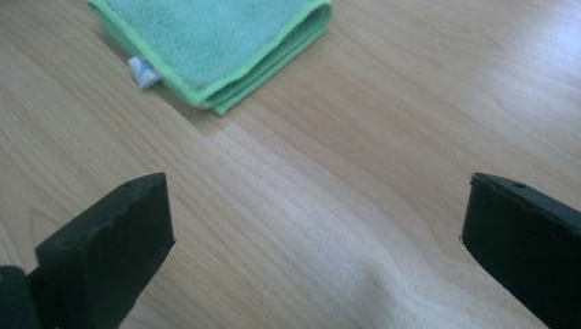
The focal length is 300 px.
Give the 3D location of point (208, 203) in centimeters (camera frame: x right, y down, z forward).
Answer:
(-4.3, 2.1, 15.8)

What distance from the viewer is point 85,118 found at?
0.607 feet

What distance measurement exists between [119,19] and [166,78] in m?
0.055

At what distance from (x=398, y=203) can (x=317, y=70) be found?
0.340 ft

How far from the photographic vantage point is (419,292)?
0.138 metres

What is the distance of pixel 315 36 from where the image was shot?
0.700 feet

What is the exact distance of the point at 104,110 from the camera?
18.8cm

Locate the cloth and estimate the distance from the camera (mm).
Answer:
(213,41), 197 mm

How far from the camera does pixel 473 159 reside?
0.559ft

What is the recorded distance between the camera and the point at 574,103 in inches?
7.45

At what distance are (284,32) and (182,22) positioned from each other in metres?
0.070

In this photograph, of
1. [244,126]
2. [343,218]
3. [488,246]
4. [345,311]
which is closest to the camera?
[488,246]

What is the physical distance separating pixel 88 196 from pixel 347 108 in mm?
157

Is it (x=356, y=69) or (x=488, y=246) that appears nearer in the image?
(x=488, y=246)

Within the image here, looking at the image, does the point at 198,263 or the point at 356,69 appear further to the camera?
the point at 356,69

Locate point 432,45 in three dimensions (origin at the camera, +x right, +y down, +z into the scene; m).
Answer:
(0.104, -0.086, 0.215)

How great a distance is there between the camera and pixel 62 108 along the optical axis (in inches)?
7.43

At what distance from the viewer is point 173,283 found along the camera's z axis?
0.139 meters
